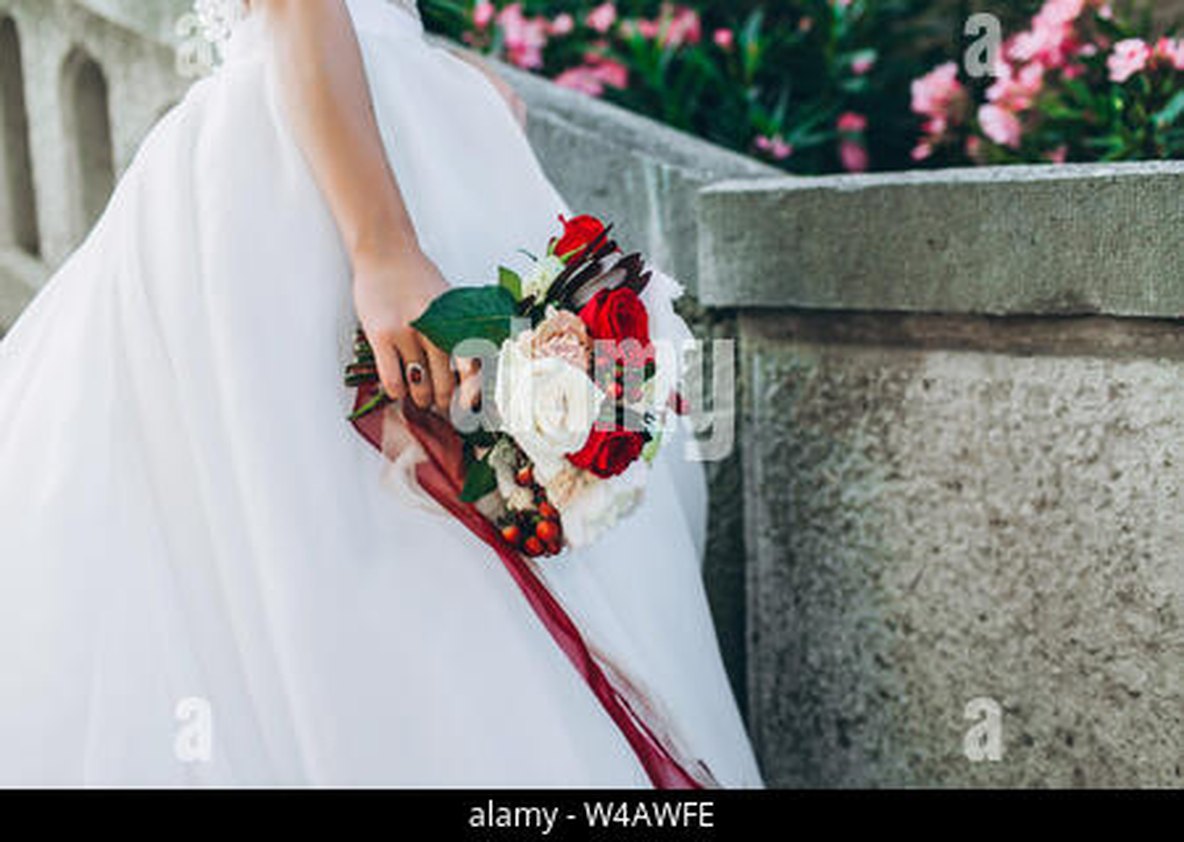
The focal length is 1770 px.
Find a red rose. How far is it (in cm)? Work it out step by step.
Location: (609, 451)
Edges: (572, 461), (643, 440)
Span in pixels = √((643 − 572)² + (461 − 440)²) = 74 px
Physical span ≈ 5.2 cm
Depth = focal length × physical span ÷ span in pixels = 1770 × 5.2 ÷ 74 = 124.4 cm
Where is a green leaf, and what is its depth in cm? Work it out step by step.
Location: (469, 317)
Edges: (414, 327), (517, 306)
Span in pixels = √((517 − 414)² + (327 − 306)²) = 105 px
Physical span ≈ 7.4 cm
Depth = focal length × physical span ÷ span in pixels = 1770 × 7.4 ÷ 105 = 124.7 cm
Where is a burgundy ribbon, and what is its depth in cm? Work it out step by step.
Location: (530, 585)
Edges: (372, 385), (682, 785)
Span in pixels = √((682 − 372)² + (785 − 385)²) = 506 px
Physical span ≈ 37.5 cm
Depth = focal length × physical span ÷ span in pixels = 1770 × 37.5 ÷ 506 = 131.2 cm
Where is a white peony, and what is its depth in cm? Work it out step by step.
Location: (545, 406)
Edges: (514, 340), (564, 464)
Span in pixels = √((564 − 514)² + (464 − 340)²) = 134 px
Physical span ≈ 9.2 cm
Depth = focal length × physical span ÷ span in pixels = 1770 × 9.2 ÷ 134 = 121.5 cm
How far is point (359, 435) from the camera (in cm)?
132.8
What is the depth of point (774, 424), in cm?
184.5
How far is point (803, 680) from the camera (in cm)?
185.9
